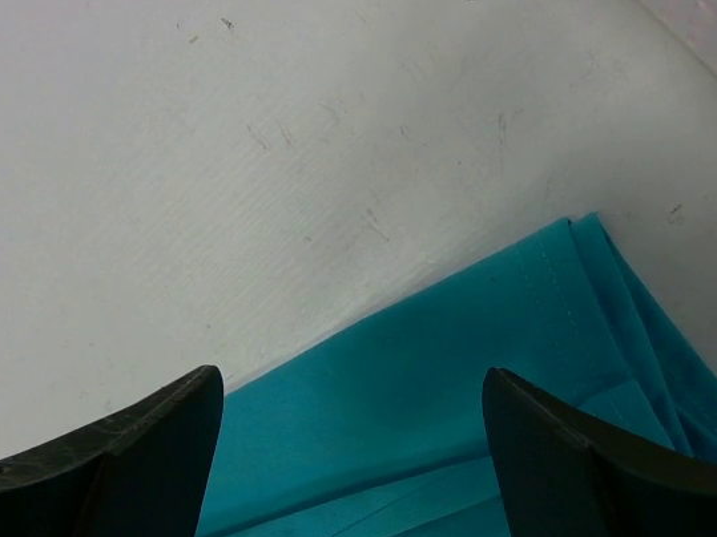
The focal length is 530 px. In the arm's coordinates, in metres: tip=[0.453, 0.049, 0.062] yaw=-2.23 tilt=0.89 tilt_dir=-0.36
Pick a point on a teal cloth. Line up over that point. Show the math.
Teal cloth: at (353, 509)
Going straight down, the gripper lands at: (391, 350)
Error right in the picture ≈ -0.012 m
Error up in the picture ≈ -0.060 m
Picture right, in the arm's axes = (cos(yaw), sin(yaw)) = (cos(-2.23), sin(-2.23)) = (-0.612, -0.790)
Picture up, in the arm's axes = (-sin(yaw), cos(yaw)) = (0.790, -0.612)
Move = error right * picture right + error up * picture up = -0.012 * (-0.612, -0.790) + (-0.060) * (0.790, -0.612) = (-0.040, 0.046) m
New position = tip + move = (0.453, 0.049) + (-0.040, 0.046) = (0.413, 0.095) m
Length of the move = sqrt((-0.040)^2 + 0.046^2) = 0.061 m
Lined up already (within 0.02 m)? 0.061 >= 0.02, so no
